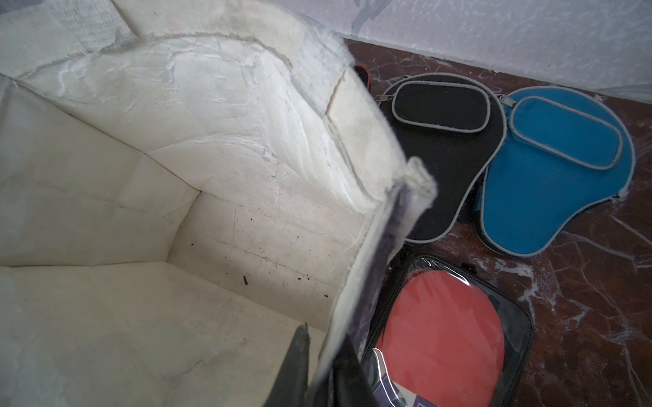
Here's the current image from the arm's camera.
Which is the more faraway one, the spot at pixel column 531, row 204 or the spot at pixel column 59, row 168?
The spot at pixel column 531, row 204.
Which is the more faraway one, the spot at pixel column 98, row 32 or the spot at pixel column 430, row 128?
The spot at pixel column 430, row 128.
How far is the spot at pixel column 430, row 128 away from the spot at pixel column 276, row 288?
13 inches.
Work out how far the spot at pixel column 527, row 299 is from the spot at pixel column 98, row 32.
20 inches.
